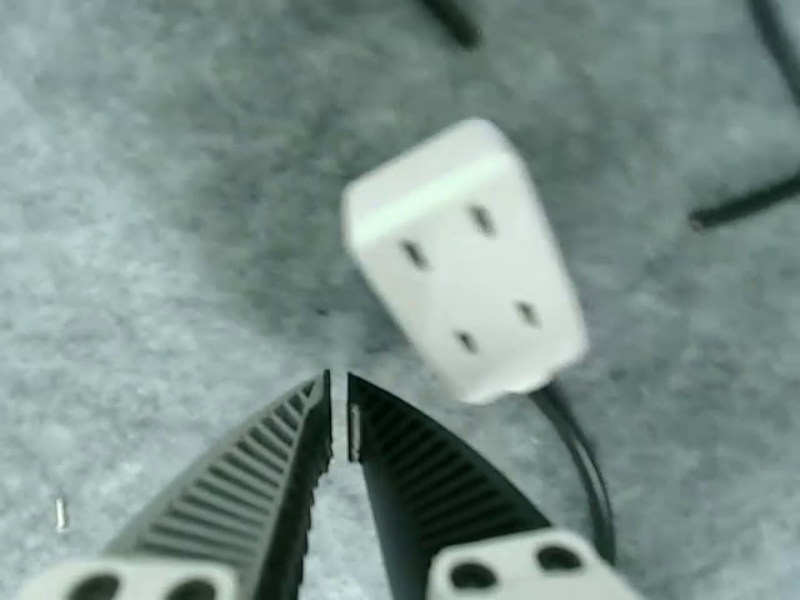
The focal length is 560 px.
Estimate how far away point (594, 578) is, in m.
0.07
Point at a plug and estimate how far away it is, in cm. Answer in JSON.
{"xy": [448, 234], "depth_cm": 9.5}
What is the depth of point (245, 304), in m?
0.12
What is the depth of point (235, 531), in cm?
7.7
